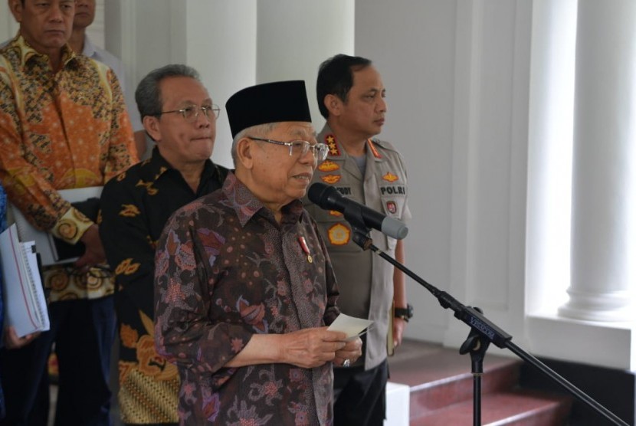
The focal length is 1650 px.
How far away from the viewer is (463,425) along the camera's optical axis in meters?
8.65

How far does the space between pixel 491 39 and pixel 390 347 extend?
5.15 metres

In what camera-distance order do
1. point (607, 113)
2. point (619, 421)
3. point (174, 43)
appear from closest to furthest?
point (619, 421) → point (174, 43) → point (607, 113)

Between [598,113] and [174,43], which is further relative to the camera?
[598,113]

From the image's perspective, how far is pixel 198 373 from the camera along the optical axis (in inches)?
146

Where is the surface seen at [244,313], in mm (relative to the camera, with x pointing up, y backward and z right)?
(-228, -3736, -167)

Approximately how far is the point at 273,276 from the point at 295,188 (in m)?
0.23

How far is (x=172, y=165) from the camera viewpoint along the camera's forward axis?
16.3ft

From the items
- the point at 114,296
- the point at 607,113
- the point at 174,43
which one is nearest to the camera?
the point at 114,296

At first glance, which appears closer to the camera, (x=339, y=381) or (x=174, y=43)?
(x=339, y=381)

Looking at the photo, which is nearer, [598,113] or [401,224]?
[401,224]

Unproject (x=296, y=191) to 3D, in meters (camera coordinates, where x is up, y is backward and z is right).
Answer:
(0.05, -3.88, -0.05)

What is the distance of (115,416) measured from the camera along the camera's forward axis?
21.0 feet

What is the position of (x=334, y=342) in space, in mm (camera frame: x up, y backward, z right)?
(-285, -3629, 36)

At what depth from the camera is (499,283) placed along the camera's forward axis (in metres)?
10.7

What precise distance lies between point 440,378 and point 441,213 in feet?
7.07

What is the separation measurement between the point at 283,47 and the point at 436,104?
14.5ft

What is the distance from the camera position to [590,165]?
9891 millimetres

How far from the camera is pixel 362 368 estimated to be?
5.49m

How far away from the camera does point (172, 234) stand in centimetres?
372

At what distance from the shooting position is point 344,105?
18.7ft

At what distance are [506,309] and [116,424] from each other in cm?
468

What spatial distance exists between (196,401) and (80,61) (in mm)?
2341
